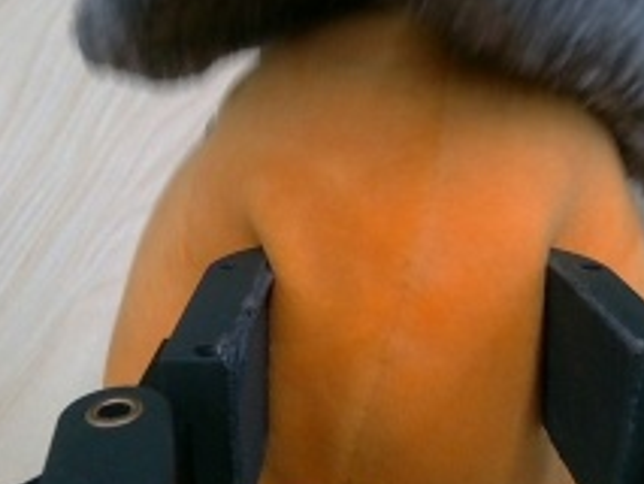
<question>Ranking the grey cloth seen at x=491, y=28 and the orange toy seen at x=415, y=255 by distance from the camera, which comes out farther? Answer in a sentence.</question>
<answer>That's the grey cloth.</answer>
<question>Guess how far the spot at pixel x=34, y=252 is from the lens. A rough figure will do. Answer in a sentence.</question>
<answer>It's about 28 centimetres away.</answer>
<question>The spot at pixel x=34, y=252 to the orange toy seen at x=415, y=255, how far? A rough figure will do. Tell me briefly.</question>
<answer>approx 23 centimetres</answer>
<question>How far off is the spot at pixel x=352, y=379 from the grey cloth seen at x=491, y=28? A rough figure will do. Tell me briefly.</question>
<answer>Just about 6 centimetres.</answer>
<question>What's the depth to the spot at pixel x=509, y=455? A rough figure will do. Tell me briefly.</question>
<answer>9 centimetres, roughly.</answer>
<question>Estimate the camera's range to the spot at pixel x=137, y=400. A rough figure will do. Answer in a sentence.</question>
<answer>The camera is 7 centimetres from the spot at pixel x=137, y=400.</answer>
